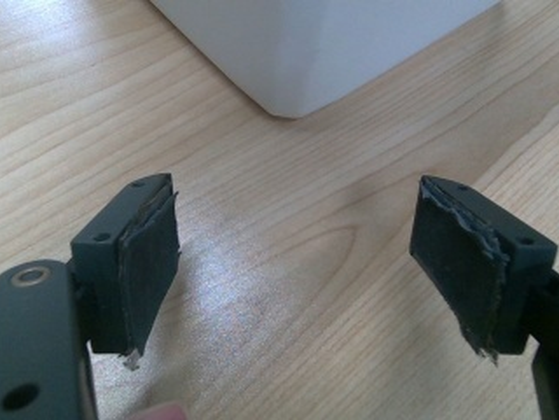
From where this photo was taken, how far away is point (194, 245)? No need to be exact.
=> Maybe 12cm.
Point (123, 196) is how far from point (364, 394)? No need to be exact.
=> Roughly 8cm.
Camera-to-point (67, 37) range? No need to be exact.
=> That's 15cm.
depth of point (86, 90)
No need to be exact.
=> Close to 14cm.
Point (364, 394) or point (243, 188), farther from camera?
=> That's point (243, 188).
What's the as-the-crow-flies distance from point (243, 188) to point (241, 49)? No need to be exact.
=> It's about 5cm.
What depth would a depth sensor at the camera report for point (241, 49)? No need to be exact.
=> The depth is 13cm.
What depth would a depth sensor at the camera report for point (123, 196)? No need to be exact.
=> 9cm from the camera.
